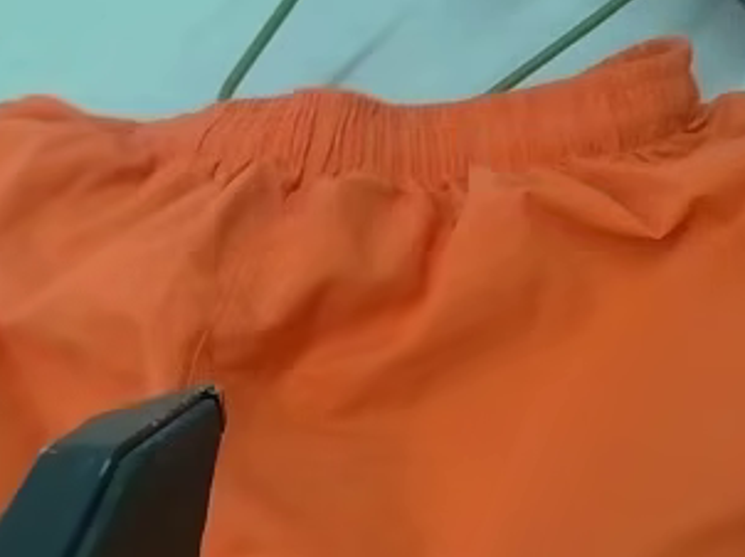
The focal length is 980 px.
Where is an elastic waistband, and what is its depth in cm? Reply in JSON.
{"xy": [635, 99], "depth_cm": 26.7}
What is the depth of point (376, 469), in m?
0.236
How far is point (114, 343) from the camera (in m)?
0.248
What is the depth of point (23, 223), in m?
0.280
